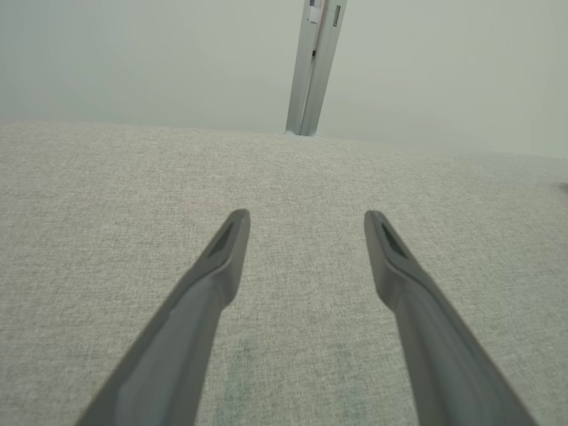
The estimated depth of the grey post at (312,65) from the camera is 0.585 meters.
The range from the camera to the wall at (157,54) is 0.531 meters.
Looking at the spot at pixel (61,76) and the spot at pixel (107,189), the camera sits closer to the spot at pixel (107,189).
In camera coordinates, the spot at pixel (393,250) has a depth of 0.083 meters.
The picture puts the spot at pixel (337,174) at a depth of 0.286 meters.
The spot at pixel (504,73) sits 0.641 meters from the camera.
The spot at pixel (57,154) appears at a camera distance of 0.254 meters.
